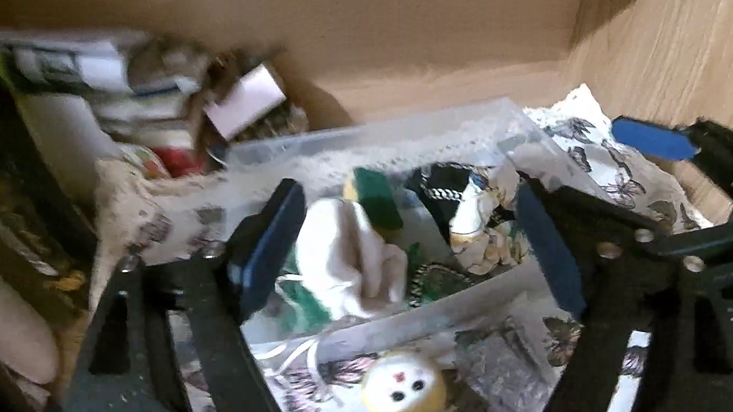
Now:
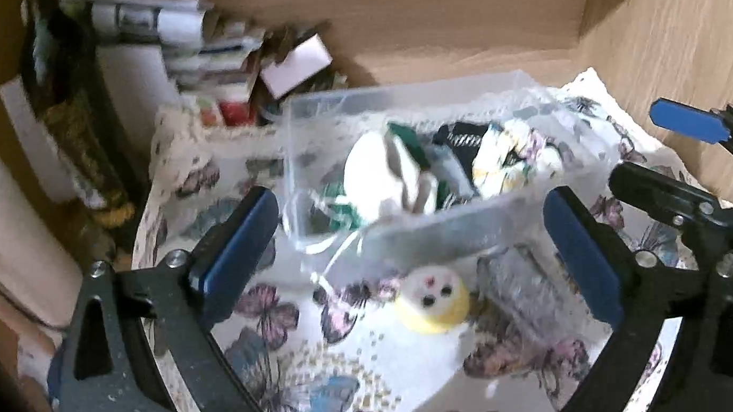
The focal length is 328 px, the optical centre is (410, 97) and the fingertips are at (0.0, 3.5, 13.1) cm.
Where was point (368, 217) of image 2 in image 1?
[326, 303]
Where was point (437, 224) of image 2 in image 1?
[406, 317]
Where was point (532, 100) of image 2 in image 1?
[519, 126]
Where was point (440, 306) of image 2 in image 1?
[411, 402]
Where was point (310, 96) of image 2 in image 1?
[258, 143]
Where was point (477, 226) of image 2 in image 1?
[453, 309]
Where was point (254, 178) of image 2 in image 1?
[207, 231]
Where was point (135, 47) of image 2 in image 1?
[61, 95]
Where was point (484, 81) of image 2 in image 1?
[463, 111]
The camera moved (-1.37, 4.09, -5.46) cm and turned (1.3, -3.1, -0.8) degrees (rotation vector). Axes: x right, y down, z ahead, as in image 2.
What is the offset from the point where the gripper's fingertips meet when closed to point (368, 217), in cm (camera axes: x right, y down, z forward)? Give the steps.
Same point in image 1: (326, 303)
Lens distortion: too large to triangulate
Depth by eye ~ 20.3 cm
Right of the camera ~ -2.8 cm
Down from the camera ~ 7.9 cm
From the fingertips = (right, down, depth) - fingertips = (-2.8, 7.9, 20.3) - (0.0, 3.5, 13.1) = (-2.8, 4.4, 7.2) cm
Would closing now pinch that exact spot? no
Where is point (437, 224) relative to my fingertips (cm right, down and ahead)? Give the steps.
Same point in image 1: (406, 317)
Lens distortion: too large to triangulate
Depth by eye ~ 19.0 cm
Right of the camera ~ 1.7 cm
Down from the camera ~ 7.8 cm
From the fingertips = (right, down, depth) - fingertips = (1.7, 7.8, 19.0) - (0.0, 3.5, 13.1) = (1.7, 4.3, 5.9) cm
Would closing now pinch that exact spot? no
